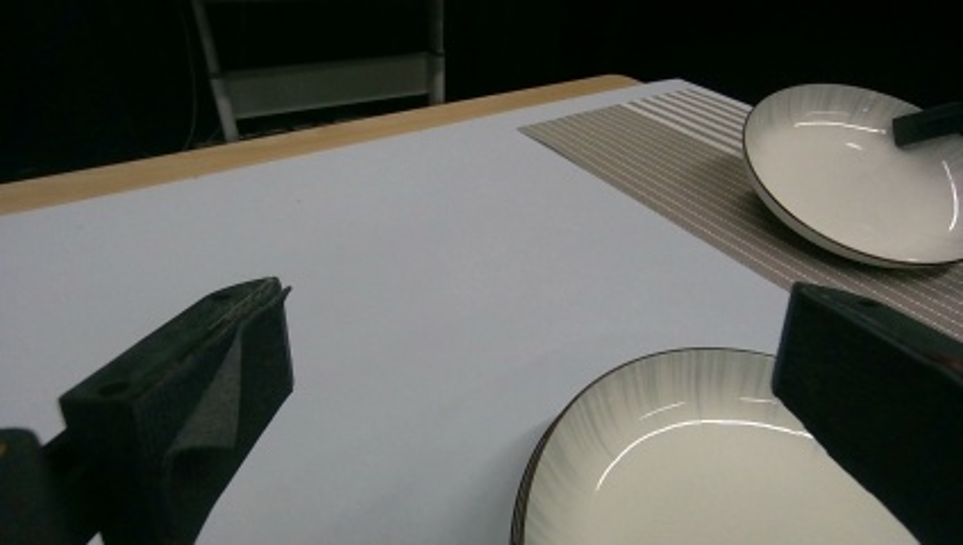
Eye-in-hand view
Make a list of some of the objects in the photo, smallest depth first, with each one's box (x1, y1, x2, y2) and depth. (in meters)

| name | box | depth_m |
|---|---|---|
| white ceramic plate | [513, 347, 915, 545] | 0.207 |
| white ceramic plate | [743, 84, 963, 268] | 0.399 |
| striped woven placemat | [520, 86, 963, 341] | 0.465 |
| metal chair | [191, 0, 445, 141] | 1.601 |

